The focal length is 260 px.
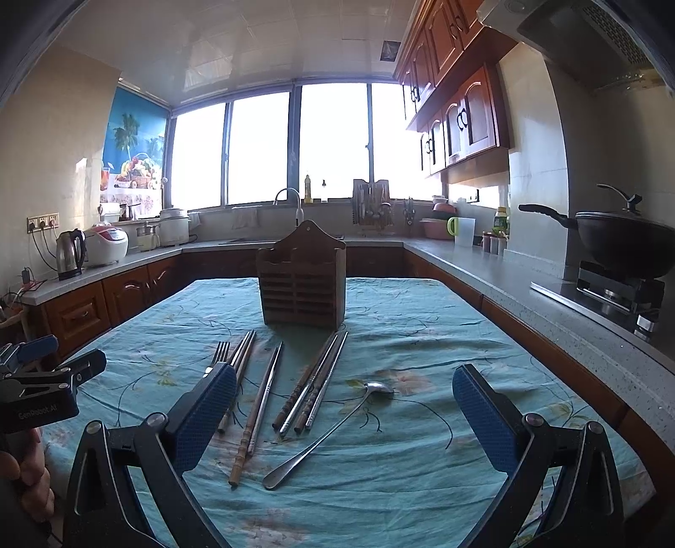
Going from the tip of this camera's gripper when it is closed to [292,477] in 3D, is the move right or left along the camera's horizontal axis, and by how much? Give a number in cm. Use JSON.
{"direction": "left", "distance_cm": 4.0}

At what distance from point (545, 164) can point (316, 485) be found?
3.178 ft

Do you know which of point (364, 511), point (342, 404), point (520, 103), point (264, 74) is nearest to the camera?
point (364, 511)

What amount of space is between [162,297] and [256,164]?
1.417 meters

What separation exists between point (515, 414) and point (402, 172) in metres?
2.259

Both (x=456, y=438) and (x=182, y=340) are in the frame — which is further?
(x=182, y=340)

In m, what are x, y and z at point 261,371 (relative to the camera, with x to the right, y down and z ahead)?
(-0.105, 0.106, 0.314)

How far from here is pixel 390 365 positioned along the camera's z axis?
0.328 m

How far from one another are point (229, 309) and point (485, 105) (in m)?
1.211

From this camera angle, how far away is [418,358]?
1.113ft

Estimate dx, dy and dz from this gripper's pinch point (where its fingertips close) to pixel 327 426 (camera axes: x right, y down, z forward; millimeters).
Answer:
(-16, 94, 94)

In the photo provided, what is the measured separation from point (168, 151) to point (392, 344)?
9.181ft

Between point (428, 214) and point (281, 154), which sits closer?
point (428, 214)

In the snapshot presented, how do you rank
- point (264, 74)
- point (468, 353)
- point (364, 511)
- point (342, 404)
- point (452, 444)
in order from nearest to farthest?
point (364, 511) < point (452, 444) < point (342, 404) < point (468, 353) < point (264, 74)

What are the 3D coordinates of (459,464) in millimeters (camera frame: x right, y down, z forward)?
(96, 144, 162)

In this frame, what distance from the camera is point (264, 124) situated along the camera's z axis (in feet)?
6.344

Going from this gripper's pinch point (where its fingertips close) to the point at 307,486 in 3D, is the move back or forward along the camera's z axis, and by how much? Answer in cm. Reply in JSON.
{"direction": "forward", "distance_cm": 2.5}

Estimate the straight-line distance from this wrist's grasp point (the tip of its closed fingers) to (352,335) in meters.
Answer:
0.289

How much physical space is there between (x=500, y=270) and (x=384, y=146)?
5.766 feet

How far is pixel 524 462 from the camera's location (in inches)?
1.73

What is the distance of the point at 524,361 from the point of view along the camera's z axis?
30.3cm

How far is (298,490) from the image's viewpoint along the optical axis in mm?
150

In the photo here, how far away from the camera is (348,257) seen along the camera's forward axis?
1474 millimetres

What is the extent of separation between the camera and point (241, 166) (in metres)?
2.036

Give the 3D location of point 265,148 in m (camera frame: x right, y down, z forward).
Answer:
(-0.682, -1.253, 1.995)

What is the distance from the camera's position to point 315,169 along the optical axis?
2028mm
